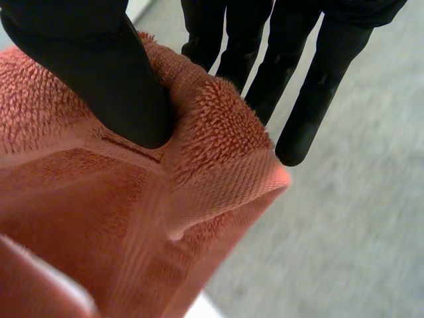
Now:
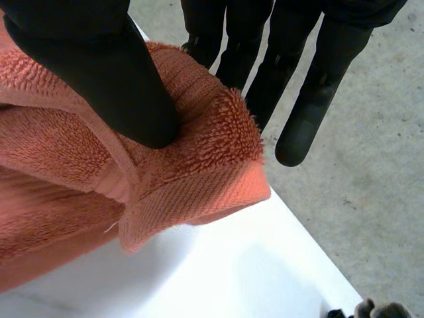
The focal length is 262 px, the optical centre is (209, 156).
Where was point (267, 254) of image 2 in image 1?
out of view
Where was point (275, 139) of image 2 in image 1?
[242, 291]
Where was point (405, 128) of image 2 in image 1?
[351, 276]
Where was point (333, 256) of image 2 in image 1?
out of view
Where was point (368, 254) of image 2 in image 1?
out of view
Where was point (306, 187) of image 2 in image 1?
out of view
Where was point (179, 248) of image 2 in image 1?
out of view
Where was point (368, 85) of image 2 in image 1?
[312, 239]
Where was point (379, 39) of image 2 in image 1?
[312, 201]
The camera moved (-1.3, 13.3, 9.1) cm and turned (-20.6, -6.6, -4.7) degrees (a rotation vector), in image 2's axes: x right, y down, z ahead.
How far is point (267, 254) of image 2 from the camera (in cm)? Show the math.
Match in image 1: out of view, so can't triangulate
Estimated depth ≈ 36.9 cm
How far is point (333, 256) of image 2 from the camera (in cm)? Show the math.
Match in image 1: out of view, so can't triangulate
Estimated depth ≈ 57.6 cm
